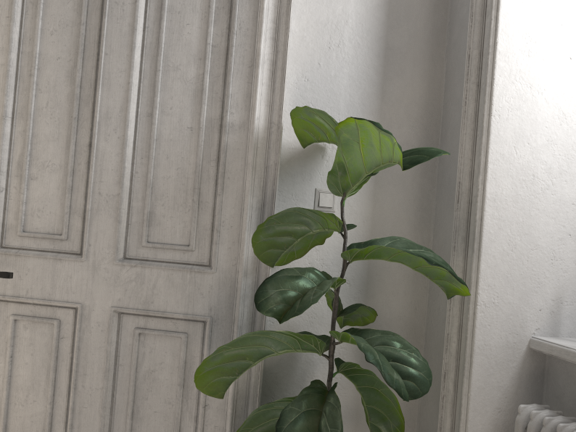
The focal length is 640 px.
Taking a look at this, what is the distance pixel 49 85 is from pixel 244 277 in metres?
1.04

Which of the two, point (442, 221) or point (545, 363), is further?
point (442, 221)

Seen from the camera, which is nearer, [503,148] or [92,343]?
[503,148]

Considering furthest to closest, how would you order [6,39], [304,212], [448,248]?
[6,39] > [448,248] > [304,212]

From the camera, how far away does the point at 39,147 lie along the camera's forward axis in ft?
8.00

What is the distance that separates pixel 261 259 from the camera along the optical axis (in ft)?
7.03

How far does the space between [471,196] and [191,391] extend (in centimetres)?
119

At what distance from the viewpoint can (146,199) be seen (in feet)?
7.68

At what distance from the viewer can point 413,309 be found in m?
2.38

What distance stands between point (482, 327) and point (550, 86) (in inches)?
32.5

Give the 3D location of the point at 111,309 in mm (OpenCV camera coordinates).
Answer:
(-635, 338, 2330)

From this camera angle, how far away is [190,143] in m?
2.33

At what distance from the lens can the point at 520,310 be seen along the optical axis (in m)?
2.07

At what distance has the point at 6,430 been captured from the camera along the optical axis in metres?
2.41

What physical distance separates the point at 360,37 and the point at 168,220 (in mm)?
964

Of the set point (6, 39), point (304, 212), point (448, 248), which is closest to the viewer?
point (304, 212)

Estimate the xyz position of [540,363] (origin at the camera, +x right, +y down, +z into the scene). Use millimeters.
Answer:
(833, 486, 2087)

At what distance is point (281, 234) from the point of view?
83.0 inches

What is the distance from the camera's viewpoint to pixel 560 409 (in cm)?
201

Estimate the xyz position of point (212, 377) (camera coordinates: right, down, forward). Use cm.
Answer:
(-24, 51, 202)

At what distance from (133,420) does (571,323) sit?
156 centimetres

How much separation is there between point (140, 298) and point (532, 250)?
4.47 feet

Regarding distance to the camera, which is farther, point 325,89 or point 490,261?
point 325,89
